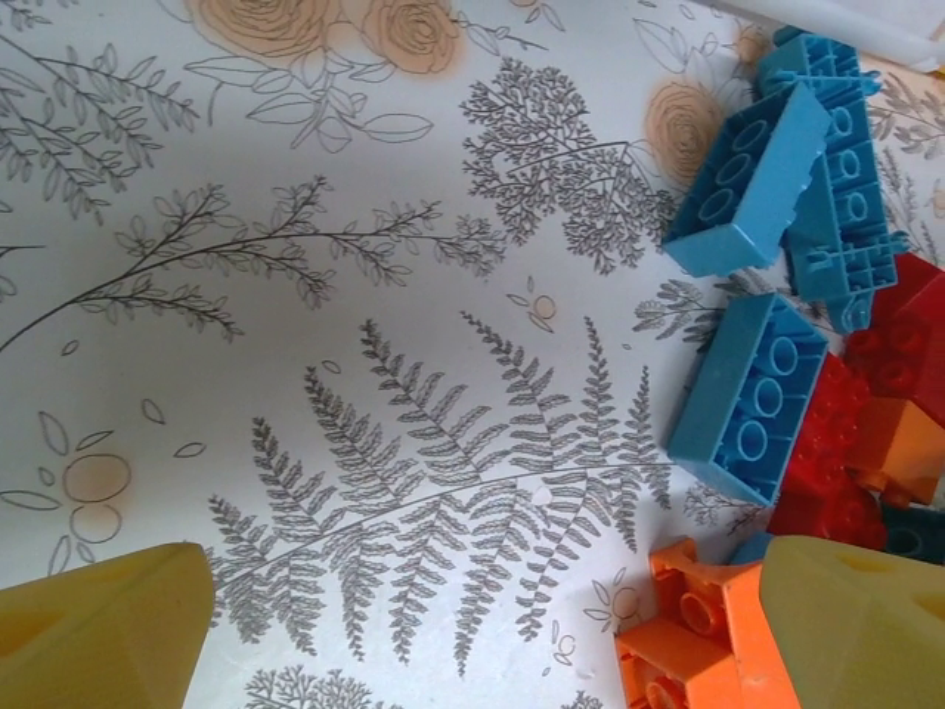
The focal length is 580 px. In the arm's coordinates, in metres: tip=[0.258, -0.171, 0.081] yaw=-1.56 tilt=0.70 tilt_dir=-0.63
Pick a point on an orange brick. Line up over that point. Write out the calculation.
Orange brick: pixel (694, 637)
Going straight down, the gripper lands at: (375, 505)
Gap right in the image ≈ 0.095 m
Gap up in the image ≈ -0.046 m
Image right, in the arm's axes = (cos(yaw), sin(yaw)) = (cos(-1.56), sin(-1.56)) = (0.011, -1.000)
Image up, in the arm's axes = (-sin(yaw), cos(yaw)) = (1.000, 0.011)
Move = gap right × image right + gap up × image up = 0.095 × (0.011, -1.000) + (-0.046) × (1.000, 0.011) = (-0.045, -0.096) m
Goal = tip + move = (0.258, -0.171) + (-0.045, -0.096) = (0.213, -0.267) m
Distance to move = √((-0.045)² + (-0.096)²) = 0.106 m
Lined up before the move (within 0.02 m)? 0.106 ≥ 0.02, so no
